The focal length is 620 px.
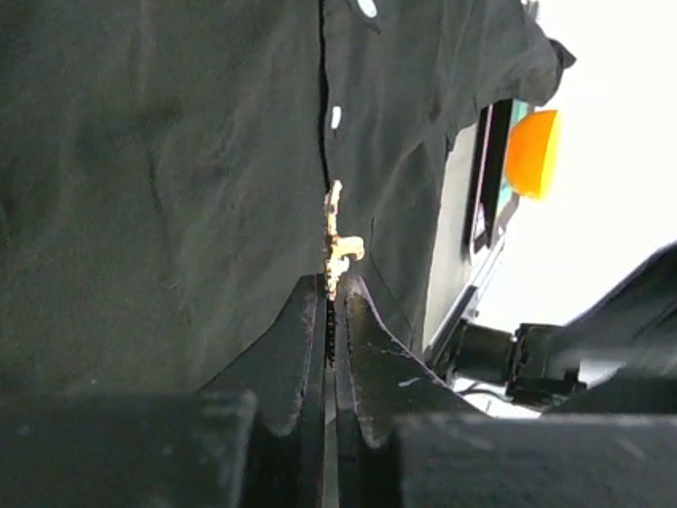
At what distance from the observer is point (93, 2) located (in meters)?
0.163

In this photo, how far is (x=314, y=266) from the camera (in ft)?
1.095

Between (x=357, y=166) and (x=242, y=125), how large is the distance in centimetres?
12.7

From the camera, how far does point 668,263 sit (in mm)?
270

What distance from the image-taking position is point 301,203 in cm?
30.5

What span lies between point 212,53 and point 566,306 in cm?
89.7

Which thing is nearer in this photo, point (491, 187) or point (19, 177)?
point (19, 177)

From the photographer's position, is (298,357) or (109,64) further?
(109,64)

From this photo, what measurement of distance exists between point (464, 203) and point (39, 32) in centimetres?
55.7

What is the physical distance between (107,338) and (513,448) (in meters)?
0.185

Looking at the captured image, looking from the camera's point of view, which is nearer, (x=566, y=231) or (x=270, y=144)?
(x=270, y=144)

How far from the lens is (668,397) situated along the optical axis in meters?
0.253

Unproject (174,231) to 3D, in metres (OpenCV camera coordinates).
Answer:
(-0.058, -0.008, 0.218)

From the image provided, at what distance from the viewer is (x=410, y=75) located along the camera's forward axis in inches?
15.95

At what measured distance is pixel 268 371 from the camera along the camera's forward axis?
0.293 feet

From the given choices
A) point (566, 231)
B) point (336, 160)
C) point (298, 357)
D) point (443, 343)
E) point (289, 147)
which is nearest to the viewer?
point (298, 357)

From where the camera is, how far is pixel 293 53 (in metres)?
0.267

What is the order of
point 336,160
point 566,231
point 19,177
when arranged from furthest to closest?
point 566,231 → point 336,160 → point 19,177

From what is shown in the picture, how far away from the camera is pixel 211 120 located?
223 mm

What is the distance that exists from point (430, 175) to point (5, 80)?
0.379 m

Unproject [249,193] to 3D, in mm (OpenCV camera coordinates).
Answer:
(-37, -25, 259)

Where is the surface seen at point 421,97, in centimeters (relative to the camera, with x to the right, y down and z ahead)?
(5.8, -11.0, 43.3)

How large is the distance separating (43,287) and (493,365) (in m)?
0.578
